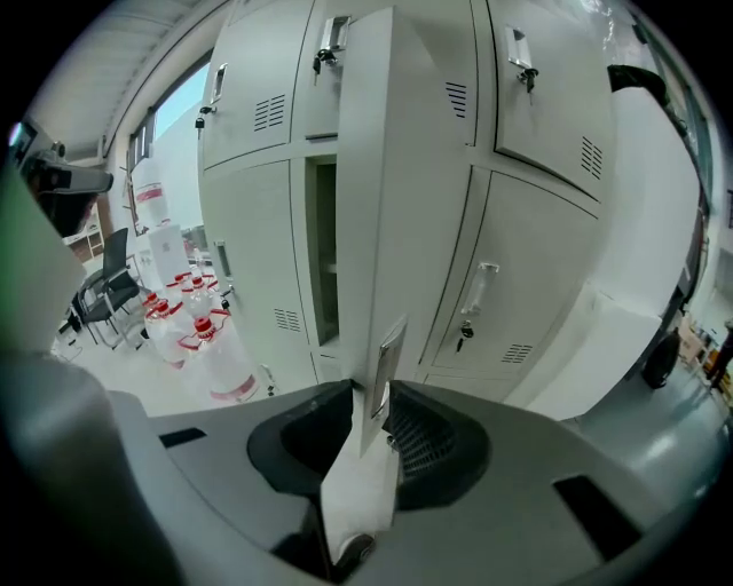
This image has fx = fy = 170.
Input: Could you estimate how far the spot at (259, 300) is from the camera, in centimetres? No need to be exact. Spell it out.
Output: forty centimetres
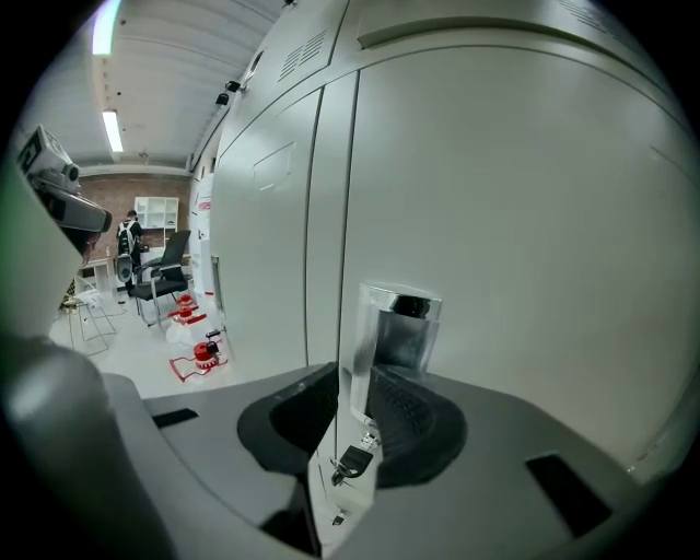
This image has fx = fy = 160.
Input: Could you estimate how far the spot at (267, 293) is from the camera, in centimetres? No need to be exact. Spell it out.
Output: fifteen centimetres
